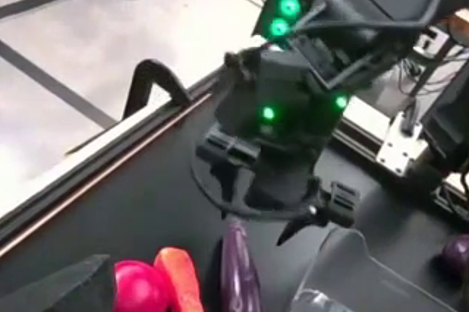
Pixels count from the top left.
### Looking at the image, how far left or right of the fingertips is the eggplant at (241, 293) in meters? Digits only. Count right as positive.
-0.023

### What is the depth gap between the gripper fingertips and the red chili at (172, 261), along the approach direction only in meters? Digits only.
0.339

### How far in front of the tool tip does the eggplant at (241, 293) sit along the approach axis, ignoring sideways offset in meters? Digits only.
0.337

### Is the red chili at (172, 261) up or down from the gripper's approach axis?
down

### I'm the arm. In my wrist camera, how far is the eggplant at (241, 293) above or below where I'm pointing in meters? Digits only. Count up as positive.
-0.209

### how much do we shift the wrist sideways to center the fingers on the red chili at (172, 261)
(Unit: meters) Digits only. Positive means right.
-0.094

